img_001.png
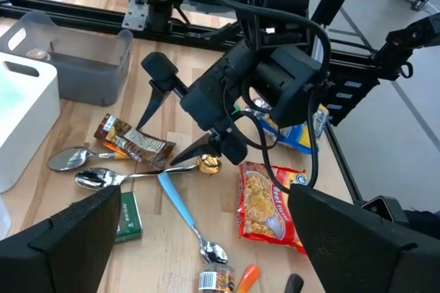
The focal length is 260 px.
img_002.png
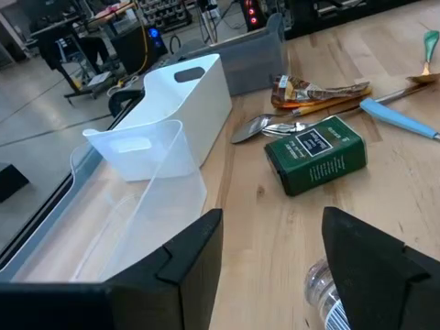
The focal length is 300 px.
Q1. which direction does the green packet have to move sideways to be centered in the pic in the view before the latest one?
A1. Right.

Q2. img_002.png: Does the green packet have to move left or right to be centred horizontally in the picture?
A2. Left.

